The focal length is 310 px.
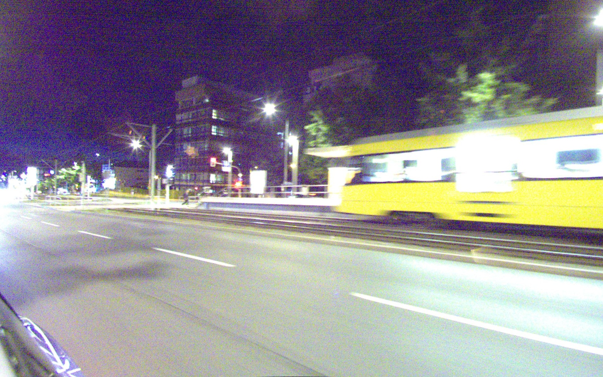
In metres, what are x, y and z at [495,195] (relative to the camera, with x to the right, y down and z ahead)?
(6.33, 0.25, 9.97)

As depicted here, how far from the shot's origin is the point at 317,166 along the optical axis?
1660 inches

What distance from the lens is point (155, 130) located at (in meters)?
27.1

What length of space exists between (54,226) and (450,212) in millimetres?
16466

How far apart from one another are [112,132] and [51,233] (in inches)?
774

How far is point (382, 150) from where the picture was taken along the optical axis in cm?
1271

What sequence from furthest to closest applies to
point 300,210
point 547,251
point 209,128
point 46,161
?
point 209,128 → point 46,161 → point 300,210 → point 547,251

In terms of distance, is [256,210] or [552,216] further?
[256,210]

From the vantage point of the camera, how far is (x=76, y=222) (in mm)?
15516

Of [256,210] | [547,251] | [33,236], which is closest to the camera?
[547,251]

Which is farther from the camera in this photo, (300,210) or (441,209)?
(300,210)

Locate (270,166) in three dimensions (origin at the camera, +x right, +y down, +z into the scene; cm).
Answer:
(-458, -356, 5398)

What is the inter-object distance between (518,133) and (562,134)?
1052 mm

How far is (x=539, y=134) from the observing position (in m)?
9.30

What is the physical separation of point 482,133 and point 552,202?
279cm

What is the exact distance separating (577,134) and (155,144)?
90.0 feet

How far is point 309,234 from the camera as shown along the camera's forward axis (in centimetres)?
1068

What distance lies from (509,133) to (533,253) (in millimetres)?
4467

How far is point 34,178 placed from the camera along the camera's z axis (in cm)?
4473

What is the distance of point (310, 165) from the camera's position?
43714 mm

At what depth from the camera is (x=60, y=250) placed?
26.9 feet

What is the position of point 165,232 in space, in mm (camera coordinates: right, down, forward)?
(-4681, 1560, 11125)

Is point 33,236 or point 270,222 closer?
point 33,236
